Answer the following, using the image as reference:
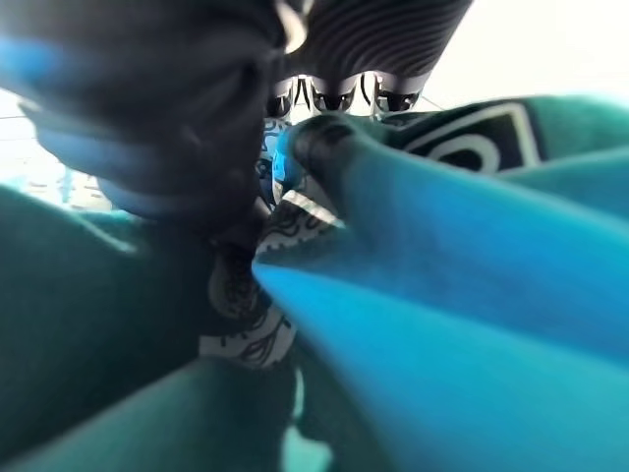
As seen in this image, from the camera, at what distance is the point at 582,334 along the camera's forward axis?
0.042 metres

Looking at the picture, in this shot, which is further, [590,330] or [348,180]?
[348,180]

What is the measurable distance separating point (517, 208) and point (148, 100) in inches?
2.38

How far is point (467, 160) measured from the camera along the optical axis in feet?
0.228

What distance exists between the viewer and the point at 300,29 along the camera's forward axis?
6.5 cm

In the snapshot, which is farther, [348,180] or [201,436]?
[348,180]

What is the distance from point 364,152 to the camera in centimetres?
6.4

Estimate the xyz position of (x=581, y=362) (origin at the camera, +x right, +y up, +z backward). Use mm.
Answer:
(39, -15, -42)

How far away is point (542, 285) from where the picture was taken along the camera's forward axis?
0.045 meters

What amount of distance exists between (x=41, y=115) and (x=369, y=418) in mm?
70

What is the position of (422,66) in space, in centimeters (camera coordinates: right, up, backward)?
(4.0, 6.0, -10.0)

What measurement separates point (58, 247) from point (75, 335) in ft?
0.047

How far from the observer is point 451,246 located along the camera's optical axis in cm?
5.1

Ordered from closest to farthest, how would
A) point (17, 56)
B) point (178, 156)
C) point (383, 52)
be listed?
point (17, 56) → point (178, 156) → point (383, 52)

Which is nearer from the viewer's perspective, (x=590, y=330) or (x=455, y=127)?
(x=590, y=330)

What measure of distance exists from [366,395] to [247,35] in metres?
0.063

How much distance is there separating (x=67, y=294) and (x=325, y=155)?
0.056m

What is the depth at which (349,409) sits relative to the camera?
0.171 ft

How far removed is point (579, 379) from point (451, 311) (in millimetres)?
18

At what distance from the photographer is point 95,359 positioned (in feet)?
0.159

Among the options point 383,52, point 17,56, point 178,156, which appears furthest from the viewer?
point 383,52

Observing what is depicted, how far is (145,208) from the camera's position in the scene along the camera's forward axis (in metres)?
0.069

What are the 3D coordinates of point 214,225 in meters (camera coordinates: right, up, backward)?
(-0.020, 0.006, -0.075)
